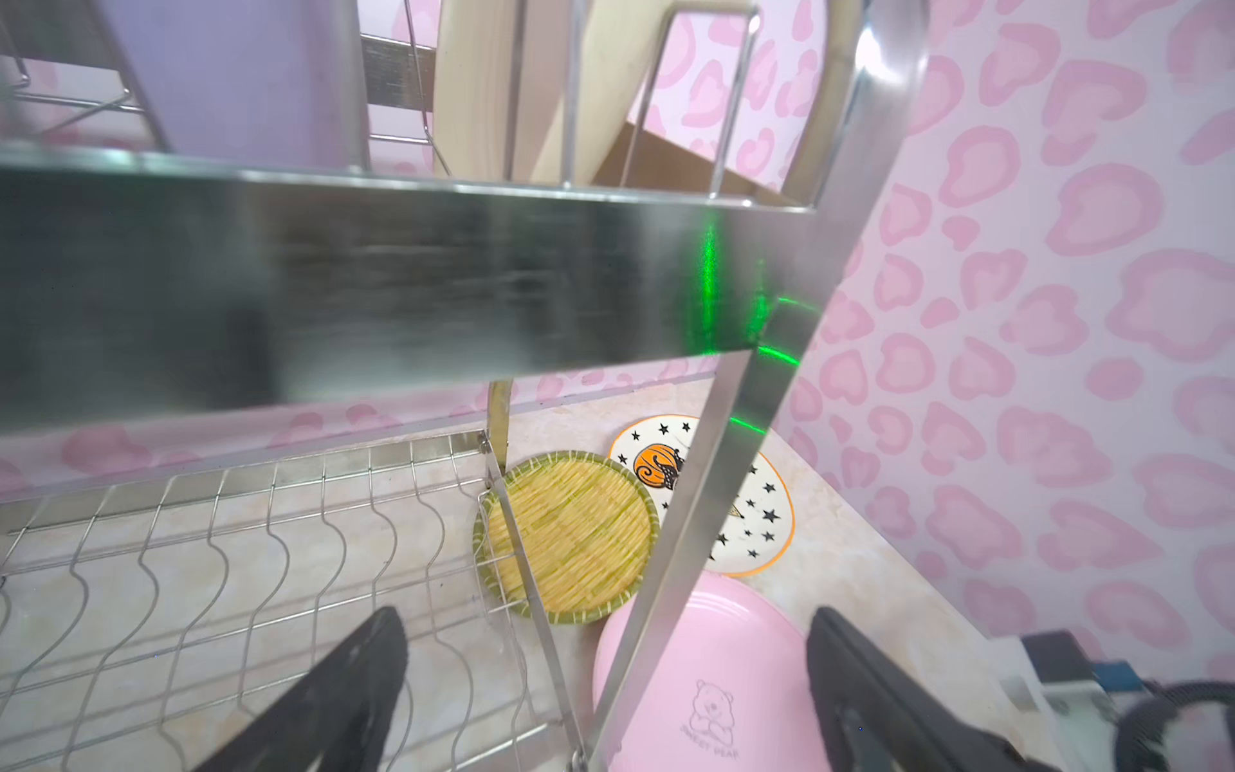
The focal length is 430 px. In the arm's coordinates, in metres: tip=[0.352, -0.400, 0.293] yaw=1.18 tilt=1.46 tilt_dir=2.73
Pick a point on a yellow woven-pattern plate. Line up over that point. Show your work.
Yellow woven-pattern plate: at (585, 510)
Where the gripper would land: below the image
Offset right in the image ≈ 0.030 m
Offset up in the image ≈ 0.257 m
Image right, in the arm's axes = (cos(yaw), sin(yaw)) = (cos(1.18), sin(1.18)) = (0.381, 0.925)
Image up, in the arm's axes = (-sin(yaw), cos(yaw)) = (-0.925, 0.381)
Move = offset right · image right + offset up · image up = 0.030 · (0.381, 0.925) + 0.257 · (-0.925, 0.381) = (-0.226, 0.126) m
Goal = tip + move = (0.352, -0.400) + (-0.226, 0.126) = (0.126, -0.274) m
Length of the move = √((-0.226)² + 0.126²) = 0.259 m
Lined up before the move (within 0.02 m)? 0.259 ≥ 0.02, so no
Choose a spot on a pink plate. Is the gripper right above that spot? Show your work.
Pink plate: at (727, 709)
Where the gripper would land: below the image
Offset right in the image ≈ 0.155 m
Offset up in the image ≈ 0.103 m
Image right, in the arm's axes = (cos(yaw), sin(yaw)) = (cos(1.18), sin(1.18)) = (0.381, 0.925)
Image up, in the arm's axes = (-sin(yaw), cos(yaw)) = (-0.925, 0.381)
Move = offset right · image right + offset up · image up = 0.155 · (0.381, 0.925) + 0.103 · (-0.925, 0.381) = (-0.036, 0.183) m
Goal = tip + move = (0.352, -0.400) + (-0.036, 0.183) = (0.316, -0.217) m
Length of the move = √((-0.036)² + 0.183²) = 0.187 m
Lined up (within 0.02 m)? 0.187 ≥ 0.02, so no
